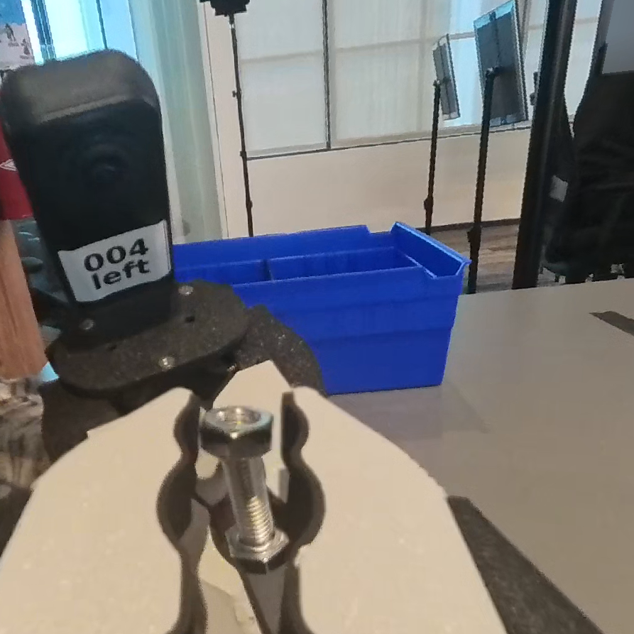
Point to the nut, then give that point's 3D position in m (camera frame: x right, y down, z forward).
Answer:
(256, 548), at (-0.015, 0.060, 0.137)

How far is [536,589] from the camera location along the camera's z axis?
0.076 m

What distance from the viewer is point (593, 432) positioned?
0.411 meters

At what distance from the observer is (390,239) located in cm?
65.0

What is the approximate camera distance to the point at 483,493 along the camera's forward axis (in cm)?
34.1

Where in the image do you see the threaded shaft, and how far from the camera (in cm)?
(245,485), 12.8 cm

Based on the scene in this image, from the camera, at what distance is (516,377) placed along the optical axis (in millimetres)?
505

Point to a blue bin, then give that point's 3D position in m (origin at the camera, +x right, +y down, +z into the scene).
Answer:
[355, 316], at (0.026, 0.006, 0.455)

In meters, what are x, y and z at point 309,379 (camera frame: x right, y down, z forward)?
(-0.003, 0.023, 0.189)

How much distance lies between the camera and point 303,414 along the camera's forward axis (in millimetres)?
114

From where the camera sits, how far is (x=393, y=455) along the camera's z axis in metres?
0.103

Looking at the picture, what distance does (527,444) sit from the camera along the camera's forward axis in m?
0.395
